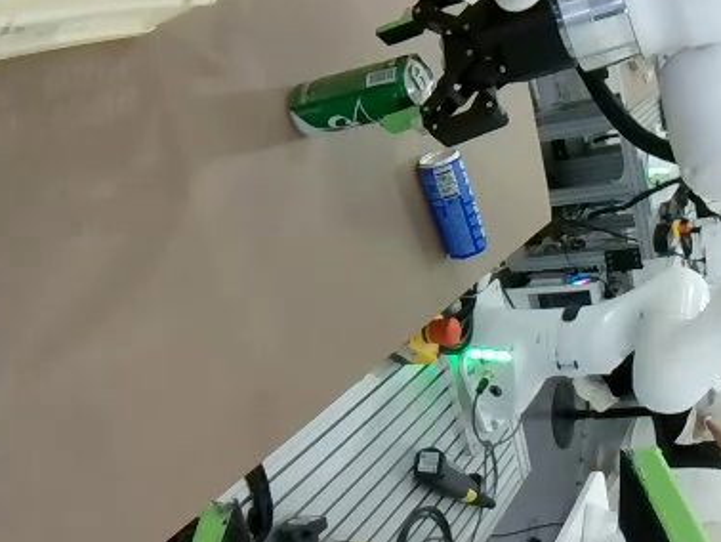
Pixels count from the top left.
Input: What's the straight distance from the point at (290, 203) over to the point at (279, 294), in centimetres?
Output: 8.6
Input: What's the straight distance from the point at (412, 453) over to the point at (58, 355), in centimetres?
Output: 66.8
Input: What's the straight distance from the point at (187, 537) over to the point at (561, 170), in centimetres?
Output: 285.1
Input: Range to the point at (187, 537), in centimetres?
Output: 60.0
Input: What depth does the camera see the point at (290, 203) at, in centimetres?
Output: 63.5
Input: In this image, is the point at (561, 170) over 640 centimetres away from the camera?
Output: No
